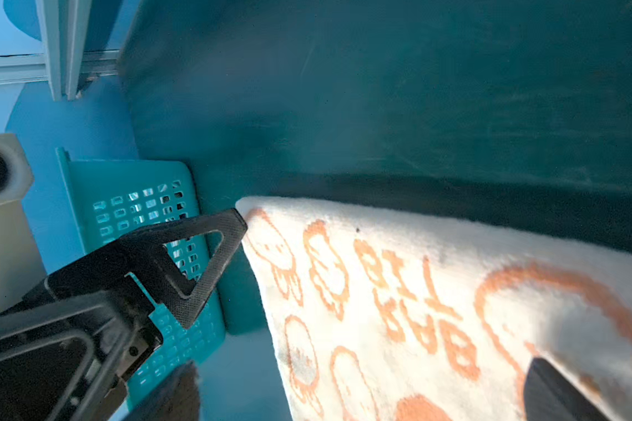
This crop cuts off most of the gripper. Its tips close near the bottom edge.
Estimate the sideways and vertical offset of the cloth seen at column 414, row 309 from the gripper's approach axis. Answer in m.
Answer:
0.028 to the right, 0.025 down
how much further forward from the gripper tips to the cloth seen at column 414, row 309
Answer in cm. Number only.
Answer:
4.9
